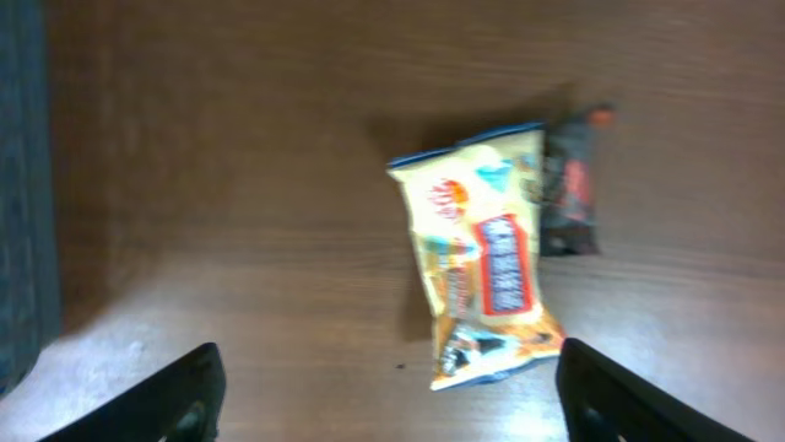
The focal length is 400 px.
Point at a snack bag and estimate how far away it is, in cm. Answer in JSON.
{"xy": [470, 183], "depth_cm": 33.2}
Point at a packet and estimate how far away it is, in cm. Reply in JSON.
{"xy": [568, 194], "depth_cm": 33.3}
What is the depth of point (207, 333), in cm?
37.1
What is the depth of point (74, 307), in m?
0.358
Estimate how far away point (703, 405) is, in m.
0.422
